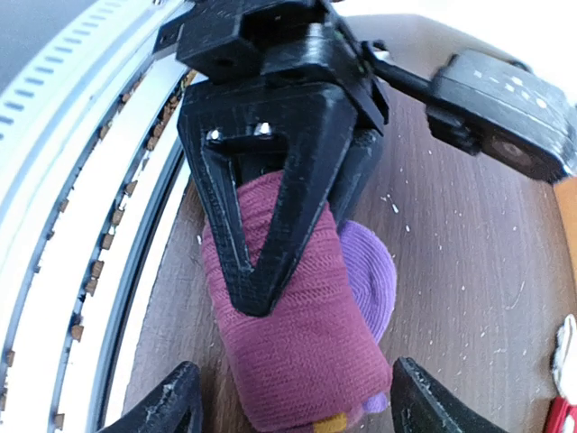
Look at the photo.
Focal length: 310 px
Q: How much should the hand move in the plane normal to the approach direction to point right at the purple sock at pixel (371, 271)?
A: Right 0.033 metres; up 0.012 metres
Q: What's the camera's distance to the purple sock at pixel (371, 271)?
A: Roughly 0.131 metres
